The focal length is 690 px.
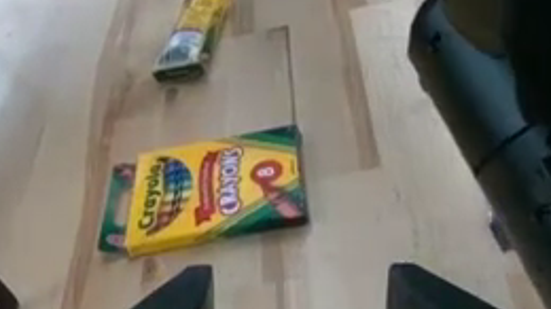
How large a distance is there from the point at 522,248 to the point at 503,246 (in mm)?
117

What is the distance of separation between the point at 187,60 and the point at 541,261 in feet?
1.045

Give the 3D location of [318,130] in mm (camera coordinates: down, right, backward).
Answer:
(-14, 25, -406)

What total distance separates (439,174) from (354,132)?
60mm

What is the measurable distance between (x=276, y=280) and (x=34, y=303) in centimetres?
13.3

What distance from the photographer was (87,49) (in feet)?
1.766

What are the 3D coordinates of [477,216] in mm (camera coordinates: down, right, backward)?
(30, 97, -335)

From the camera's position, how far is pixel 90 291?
35.7cm

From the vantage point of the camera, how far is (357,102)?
41.7cm

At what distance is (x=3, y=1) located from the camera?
64.0 centimetres

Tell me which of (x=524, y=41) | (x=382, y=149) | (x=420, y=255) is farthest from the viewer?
(x=382, y=149)

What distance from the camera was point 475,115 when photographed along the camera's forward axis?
0.202 metres

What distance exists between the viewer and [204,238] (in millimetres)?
359

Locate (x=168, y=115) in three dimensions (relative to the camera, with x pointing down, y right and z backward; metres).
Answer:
(-0.026, -0.071, -0.451)

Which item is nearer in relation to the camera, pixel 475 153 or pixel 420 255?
pixel 475 153

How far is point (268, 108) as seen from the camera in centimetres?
43.2

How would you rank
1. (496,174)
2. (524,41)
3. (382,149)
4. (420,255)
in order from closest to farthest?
1. (524,41)
2. (496,174)
3. (420,255)
4. (382,149)

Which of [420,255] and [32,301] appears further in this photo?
[32,301]

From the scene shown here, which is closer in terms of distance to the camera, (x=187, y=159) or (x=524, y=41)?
(x=524, y=41)

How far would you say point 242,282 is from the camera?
1.114 ft

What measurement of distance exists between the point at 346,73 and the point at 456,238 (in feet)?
0.490

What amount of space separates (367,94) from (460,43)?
8.40 inches

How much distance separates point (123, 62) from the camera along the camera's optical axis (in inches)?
20.16
